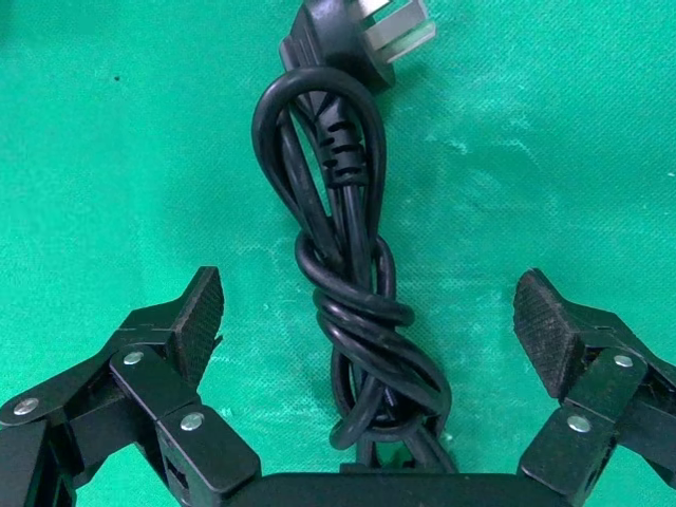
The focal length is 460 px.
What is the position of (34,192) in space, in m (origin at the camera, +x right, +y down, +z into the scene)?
(-0.119, -0.024, 0.180)

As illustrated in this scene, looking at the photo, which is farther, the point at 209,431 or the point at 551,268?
the point at 551,268

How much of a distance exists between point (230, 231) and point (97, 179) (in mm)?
56

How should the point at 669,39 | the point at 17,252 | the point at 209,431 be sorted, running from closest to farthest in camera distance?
the point at 209,431
the point at 669,39
the point at 17,252

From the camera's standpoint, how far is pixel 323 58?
128mm

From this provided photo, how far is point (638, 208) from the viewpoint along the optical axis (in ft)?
0.468

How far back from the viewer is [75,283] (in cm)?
18.3

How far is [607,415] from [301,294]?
0.104 metres

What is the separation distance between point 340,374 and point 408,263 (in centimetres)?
4.4

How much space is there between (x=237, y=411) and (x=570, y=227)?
0.138 m

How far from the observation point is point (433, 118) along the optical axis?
0.489ft

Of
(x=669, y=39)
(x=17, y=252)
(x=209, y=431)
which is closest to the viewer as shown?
(x=209, y=431)

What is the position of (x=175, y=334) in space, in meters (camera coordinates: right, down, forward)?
(-0.042, 0.021, 0.120)

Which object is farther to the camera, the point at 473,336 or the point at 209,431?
the point at 473,336

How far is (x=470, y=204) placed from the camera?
0.151 m

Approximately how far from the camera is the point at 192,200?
0.551 feet

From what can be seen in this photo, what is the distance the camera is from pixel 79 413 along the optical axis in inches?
3.80

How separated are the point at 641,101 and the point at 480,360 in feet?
0.315

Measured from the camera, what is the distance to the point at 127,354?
0.355ft

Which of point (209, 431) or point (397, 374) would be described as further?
point (397, 374)

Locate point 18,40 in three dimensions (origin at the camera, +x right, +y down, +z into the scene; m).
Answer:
(-0.118, -0.079, 0.171)

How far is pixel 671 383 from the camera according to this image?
0.330 feet
